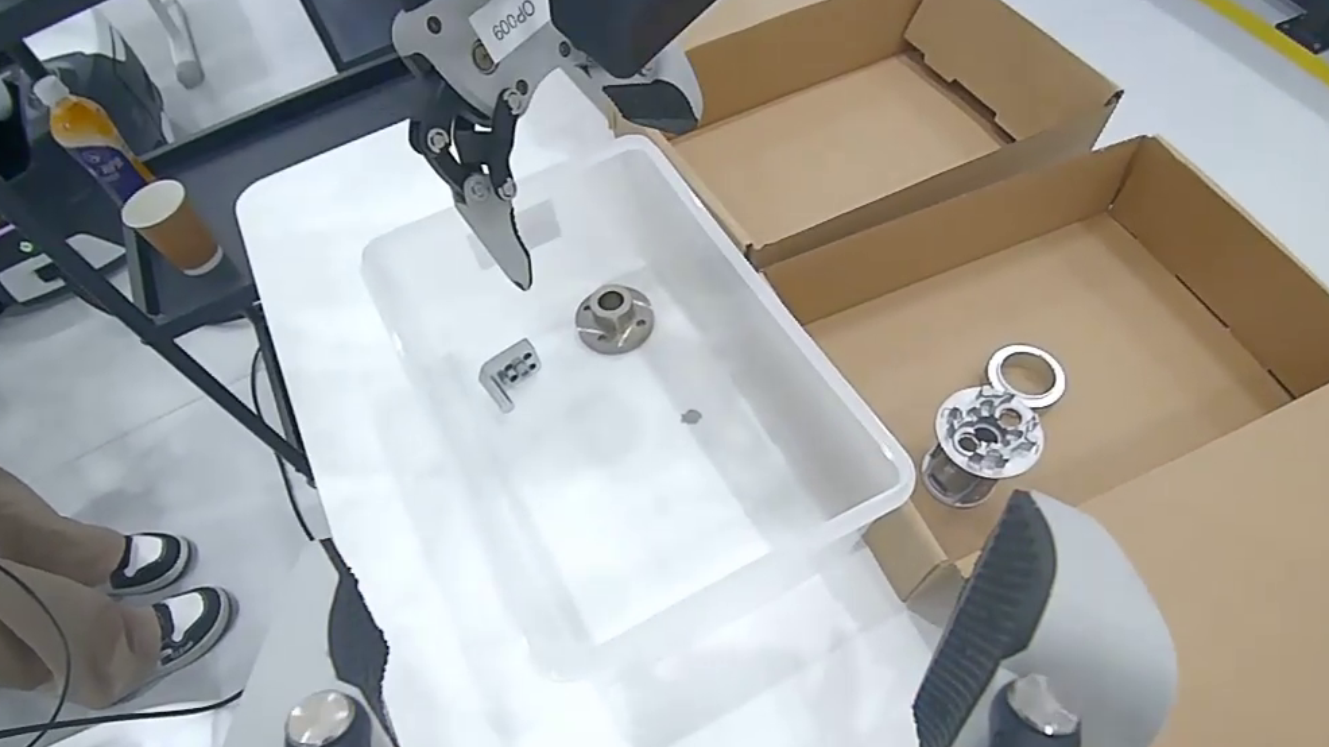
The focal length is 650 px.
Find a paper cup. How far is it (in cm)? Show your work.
Pixel: (174, 223)
Endpoints: (140, 191), (214, 265)
Span in the image = √((214 − 140)² + (265 − 191)²) = 105 px
Real span ≈ 15.3 cm
Distance from the camera = focal length × real span ÷ span in the image = 650 × 15.3 ÷ 105 = 94.7 cm
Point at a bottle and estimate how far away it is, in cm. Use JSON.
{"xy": [84, 140], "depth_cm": 83.0}
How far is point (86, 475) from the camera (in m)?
1.210
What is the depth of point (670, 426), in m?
0.422
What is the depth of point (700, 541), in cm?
38.6
